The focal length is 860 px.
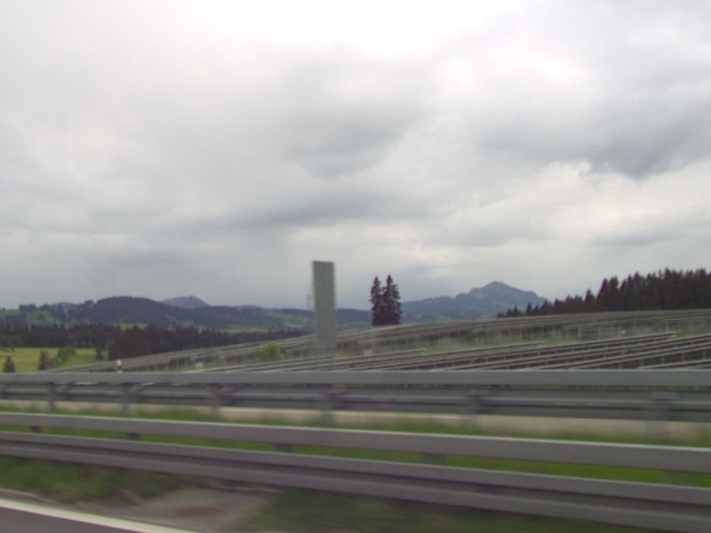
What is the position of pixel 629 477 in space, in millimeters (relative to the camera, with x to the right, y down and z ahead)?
(2177, 1656, 7118)

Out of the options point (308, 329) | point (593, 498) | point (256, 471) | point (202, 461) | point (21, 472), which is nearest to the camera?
point (593, 498)

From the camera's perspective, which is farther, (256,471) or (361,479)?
(256,471)

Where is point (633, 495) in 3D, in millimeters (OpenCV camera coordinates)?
(1902, 1544, 6106)

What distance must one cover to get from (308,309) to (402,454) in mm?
24432

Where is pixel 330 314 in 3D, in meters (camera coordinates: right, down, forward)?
(-1.03, 1.82, 33.49)

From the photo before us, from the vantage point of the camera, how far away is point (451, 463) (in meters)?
8.01

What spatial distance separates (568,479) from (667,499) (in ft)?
2.13

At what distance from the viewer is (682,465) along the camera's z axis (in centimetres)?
622

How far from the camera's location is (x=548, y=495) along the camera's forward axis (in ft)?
21.2

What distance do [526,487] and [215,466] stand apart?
3308 millimetres

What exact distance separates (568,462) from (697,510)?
4.50ft

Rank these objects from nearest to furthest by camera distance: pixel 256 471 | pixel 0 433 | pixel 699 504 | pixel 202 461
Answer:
pixel 699 504 → pixel 256 471 → pixel 202 461 → pixel 0 433

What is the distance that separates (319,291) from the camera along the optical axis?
33.2m

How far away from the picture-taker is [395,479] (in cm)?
725

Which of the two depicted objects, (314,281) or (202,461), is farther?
(314,281)

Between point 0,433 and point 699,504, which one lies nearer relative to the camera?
point 699,504

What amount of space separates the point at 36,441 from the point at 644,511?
23.9 feet

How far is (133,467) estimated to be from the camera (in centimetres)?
921

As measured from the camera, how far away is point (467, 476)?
6827 millimetres

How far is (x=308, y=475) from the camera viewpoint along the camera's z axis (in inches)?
306

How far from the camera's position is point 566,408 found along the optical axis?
374 inches

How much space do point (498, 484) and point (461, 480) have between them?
0.30 metres
